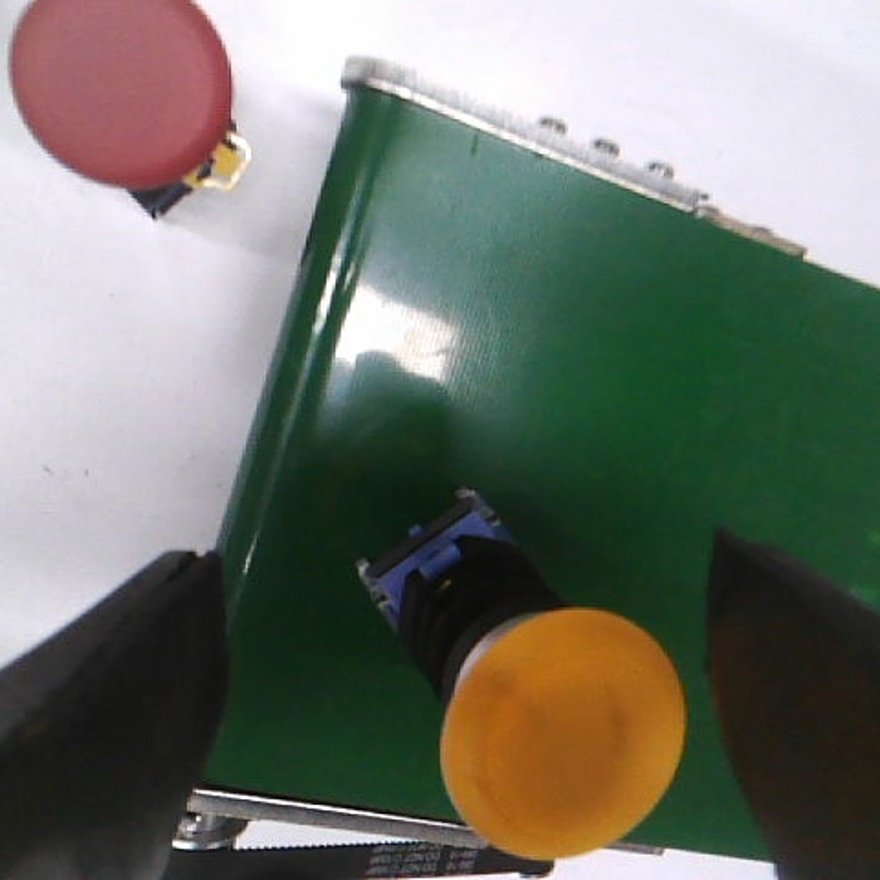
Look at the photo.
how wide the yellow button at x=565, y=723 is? 0.036 m
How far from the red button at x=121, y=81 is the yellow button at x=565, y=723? 0.135 m
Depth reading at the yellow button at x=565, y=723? 0.126 m
